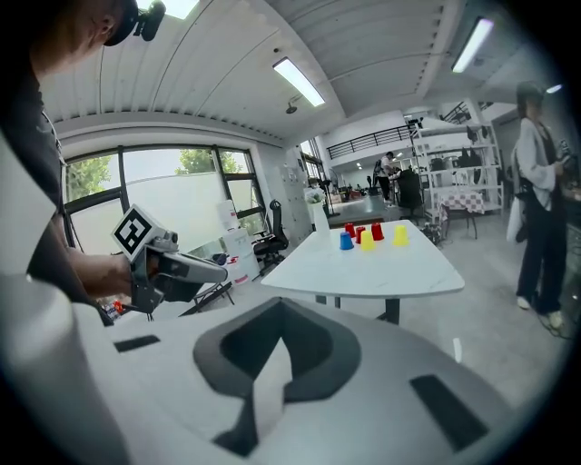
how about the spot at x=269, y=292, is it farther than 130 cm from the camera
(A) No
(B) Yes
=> B
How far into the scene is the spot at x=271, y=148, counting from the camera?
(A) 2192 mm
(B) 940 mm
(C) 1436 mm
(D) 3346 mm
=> D
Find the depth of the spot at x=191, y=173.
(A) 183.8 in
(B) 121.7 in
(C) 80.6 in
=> C
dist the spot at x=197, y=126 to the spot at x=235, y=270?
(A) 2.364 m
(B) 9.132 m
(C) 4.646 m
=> A
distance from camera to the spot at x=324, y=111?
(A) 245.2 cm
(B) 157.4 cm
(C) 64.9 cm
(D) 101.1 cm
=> A
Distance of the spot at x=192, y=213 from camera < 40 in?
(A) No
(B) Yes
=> A
